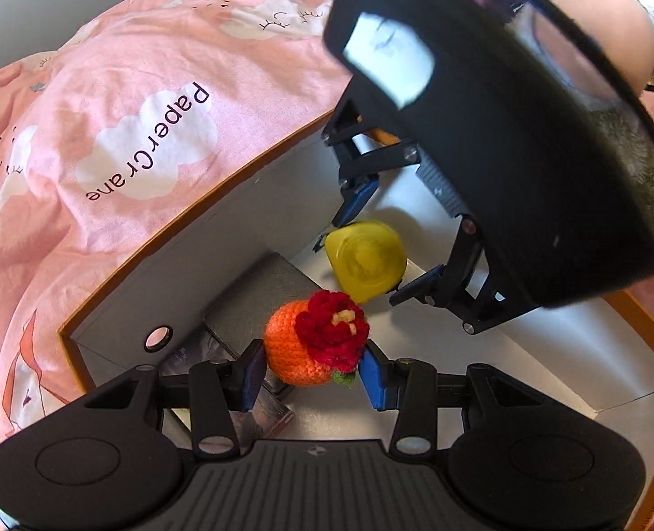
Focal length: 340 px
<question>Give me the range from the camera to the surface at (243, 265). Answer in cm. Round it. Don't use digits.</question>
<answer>twenty-two centimetres</answer>
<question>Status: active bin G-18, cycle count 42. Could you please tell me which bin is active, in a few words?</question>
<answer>G-18</answer>
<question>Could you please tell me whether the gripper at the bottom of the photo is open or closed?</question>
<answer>Partly open</answer>
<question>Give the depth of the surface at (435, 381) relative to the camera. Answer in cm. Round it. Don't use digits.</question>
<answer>nine centimetres</answer>
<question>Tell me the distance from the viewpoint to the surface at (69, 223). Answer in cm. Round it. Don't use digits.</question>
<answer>twenty-six centimetres</answer>
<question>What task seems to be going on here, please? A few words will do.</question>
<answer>Handling small objects in a box</answer>
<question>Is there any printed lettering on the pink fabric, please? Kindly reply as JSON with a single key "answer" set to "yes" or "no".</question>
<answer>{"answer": "yes"}</answer>
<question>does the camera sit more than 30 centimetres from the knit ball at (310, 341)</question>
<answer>nope</answer>
